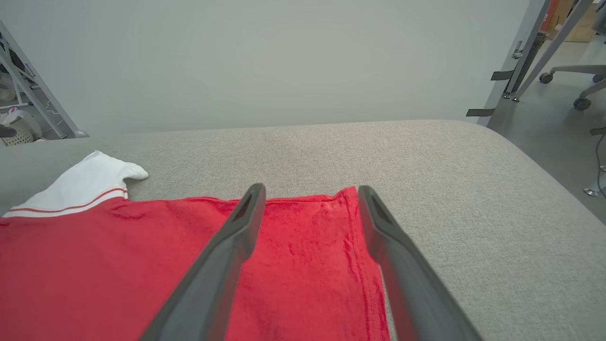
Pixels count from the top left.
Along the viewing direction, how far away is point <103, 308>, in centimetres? Around 17.6 cm
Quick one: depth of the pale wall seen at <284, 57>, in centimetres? Around 47.9 cm
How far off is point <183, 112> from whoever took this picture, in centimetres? Around 59.1 cm
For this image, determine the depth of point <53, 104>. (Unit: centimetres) Around 61.3 cm
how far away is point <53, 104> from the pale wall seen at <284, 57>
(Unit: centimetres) Around 66.6 cm
